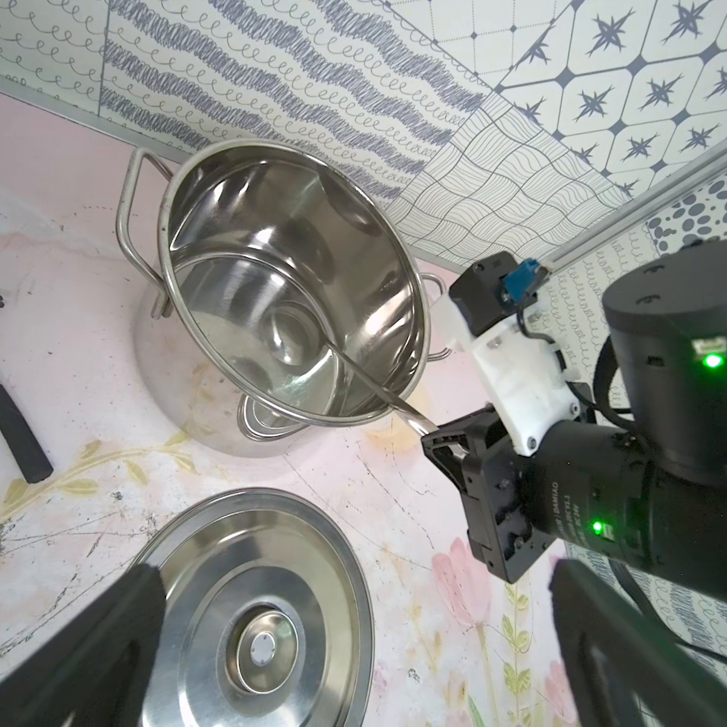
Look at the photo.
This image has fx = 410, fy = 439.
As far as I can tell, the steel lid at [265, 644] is 0.37 m from the camera.
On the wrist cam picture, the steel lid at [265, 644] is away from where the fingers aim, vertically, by 0.30 m down.
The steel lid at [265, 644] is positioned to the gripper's left.
